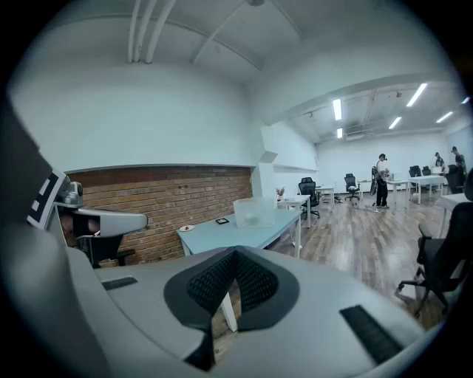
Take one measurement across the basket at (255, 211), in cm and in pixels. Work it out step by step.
Physical size ≈ 33.4 cm
Opposite edges: (234, 213), (274, 212)
Size in the image = sqrt((274 - 234)^2 + (213 - 212)^2) = 40 px
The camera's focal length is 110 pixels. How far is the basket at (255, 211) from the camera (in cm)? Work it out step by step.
Distance = focal length * physical size / size in the image = 110 * 33.4 / 40 = 91.8 cm
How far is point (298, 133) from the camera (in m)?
3.354
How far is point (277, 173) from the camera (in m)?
2.387
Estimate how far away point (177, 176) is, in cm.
108.2
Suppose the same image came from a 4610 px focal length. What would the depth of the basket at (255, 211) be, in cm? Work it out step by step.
Distance = focal length * physical size / size in the image = 4610 * 33.4 / 40 = 3849.3 cm
